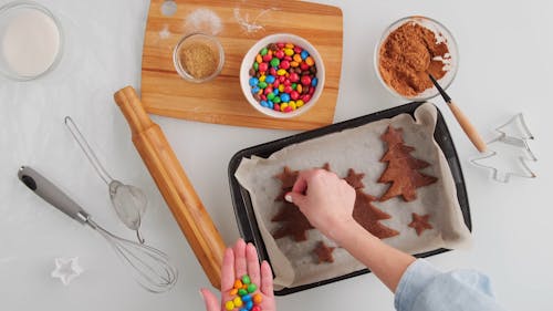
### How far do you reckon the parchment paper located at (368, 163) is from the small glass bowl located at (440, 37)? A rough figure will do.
0.2 m.

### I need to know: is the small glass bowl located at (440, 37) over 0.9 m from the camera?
Yes.

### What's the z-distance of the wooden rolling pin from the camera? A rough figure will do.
1.2 m.

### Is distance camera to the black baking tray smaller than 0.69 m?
No.

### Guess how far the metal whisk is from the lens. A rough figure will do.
1.3 m.

